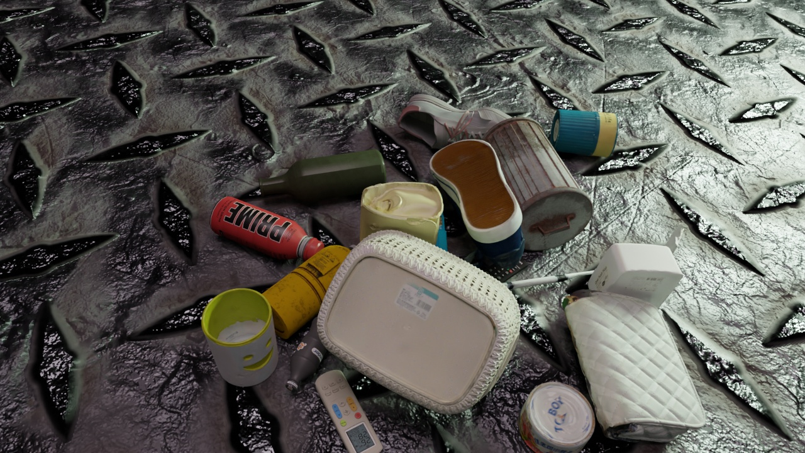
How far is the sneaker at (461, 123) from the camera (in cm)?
105.3
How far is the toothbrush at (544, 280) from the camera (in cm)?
87.5
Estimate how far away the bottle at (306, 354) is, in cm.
76.0
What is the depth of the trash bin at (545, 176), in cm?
94.1
